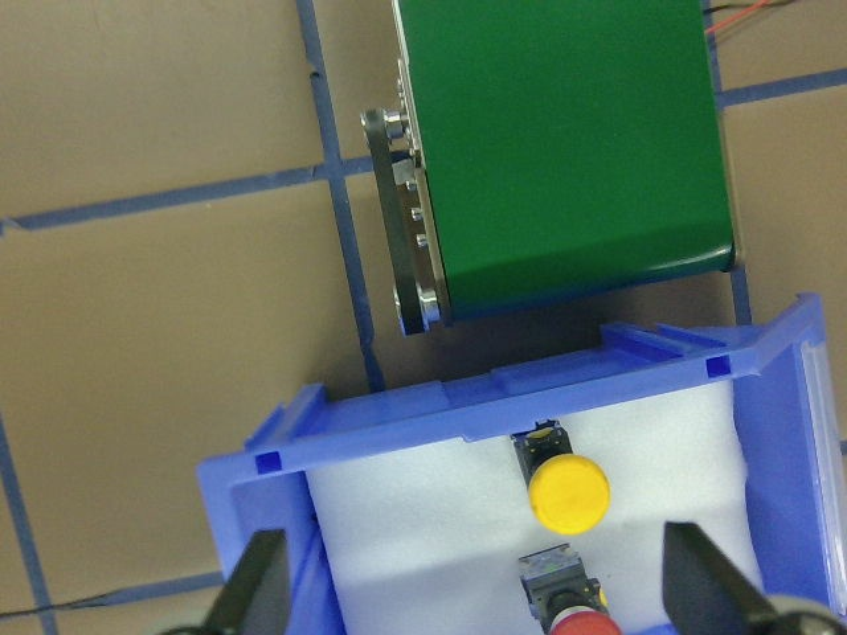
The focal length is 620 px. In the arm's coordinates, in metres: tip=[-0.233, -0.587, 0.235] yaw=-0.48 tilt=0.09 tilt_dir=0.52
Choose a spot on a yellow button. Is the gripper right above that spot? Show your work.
Yellow button: pixel (569, 488)
Spot straight below the gripper: (429, 398)
Gap right in the picture: about 0.070 m
Gap up in the picture: about -0.040 m
Picture right, in the arm's axes = (cos(yaw), sin(yaw)) = (cos(-0.48), sin(-0.48)) = (0.887, -0.462)
Picture up, in the arm's axes = (-sin(yaw), cos(yaw)) = (0.462, 0.887)
Move = gap right * picture right + gap up * picture up = 0.070 * (0.887, -0.462) + (-0.040) * (0.462, 0.887) = (0.044, -0.068) m
Goal = tip + move = (-0.233, -0.587) + (0.044, -0.068) = (-0.189, -0.655) m
Length of the move = sqrt(0.044^2 + (-0.068)^2) = 0.081 m
Lined up (within 0.02 m)? 0.081 >= 0.02, so no
